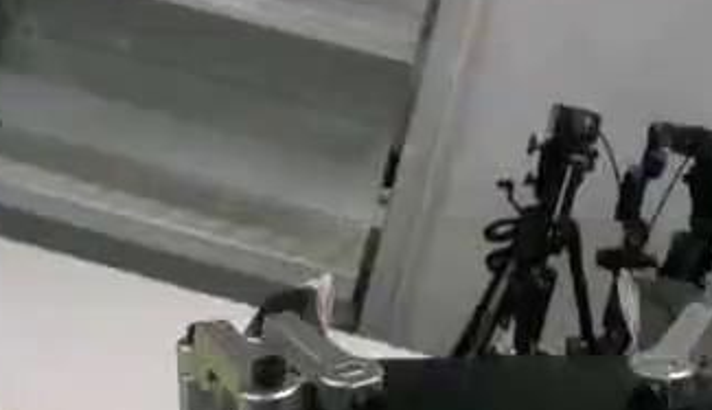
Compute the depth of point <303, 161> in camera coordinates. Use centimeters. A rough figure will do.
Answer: 147 cm
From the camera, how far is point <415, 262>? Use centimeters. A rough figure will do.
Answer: 156 cm
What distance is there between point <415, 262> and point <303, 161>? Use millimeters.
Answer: 324 mm
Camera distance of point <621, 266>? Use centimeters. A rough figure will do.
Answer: 111 cm
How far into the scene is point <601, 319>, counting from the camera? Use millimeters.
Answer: 1195 mm
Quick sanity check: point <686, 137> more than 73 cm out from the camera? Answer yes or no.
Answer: Yes
